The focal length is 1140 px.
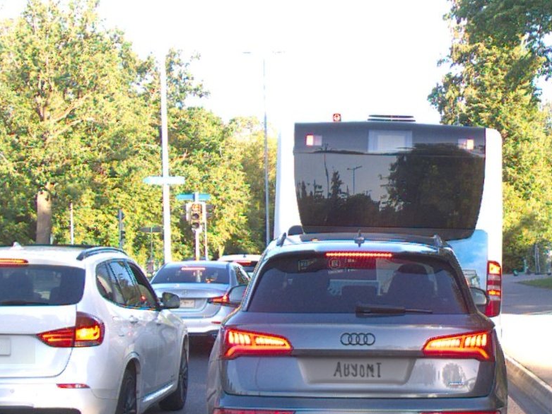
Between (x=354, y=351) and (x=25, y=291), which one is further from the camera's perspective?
(x=25, y=291)

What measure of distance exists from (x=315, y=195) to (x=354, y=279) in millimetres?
5654

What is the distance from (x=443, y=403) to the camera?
253 inches

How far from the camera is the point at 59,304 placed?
805 centimetres

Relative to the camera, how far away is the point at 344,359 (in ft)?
21.3

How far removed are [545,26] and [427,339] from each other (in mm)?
34917

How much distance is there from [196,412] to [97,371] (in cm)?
347

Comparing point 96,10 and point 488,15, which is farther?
point 96,10

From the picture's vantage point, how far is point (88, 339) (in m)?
8.75

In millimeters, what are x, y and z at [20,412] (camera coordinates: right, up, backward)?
(-1701, -1318, -7803)

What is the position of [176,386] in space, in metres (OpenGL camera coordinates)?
(-0.93, -1.60, -10.82)

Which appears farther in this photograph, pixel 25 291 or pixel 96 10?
pixel 96 10

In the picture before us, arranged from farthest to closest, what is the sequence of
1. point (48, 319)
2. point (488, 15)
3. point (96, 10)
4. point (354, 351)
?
point (96, 10)
point (488, 15)
point (48, 319)
point (354, 351)

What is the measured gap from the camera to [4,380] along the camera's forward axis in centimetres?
794

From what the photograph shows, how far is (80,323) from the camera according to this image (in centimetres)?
805

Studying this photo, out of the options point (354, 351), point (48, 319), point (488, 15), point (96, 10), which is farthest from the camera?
point (96, 10)

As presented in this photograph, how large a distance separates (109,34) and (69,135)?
8.03m

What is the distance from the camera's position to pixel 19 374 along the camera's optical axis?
7964 mm

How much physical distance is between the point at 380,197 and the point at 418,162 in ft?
1.82

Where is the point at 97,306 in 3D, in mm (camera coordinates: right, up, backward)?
(-1264, -682, -8268)

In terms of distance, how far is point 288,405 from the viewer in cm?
641

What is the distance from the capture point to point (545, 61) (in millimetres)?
40470

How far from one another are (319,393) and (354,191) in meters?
5.99
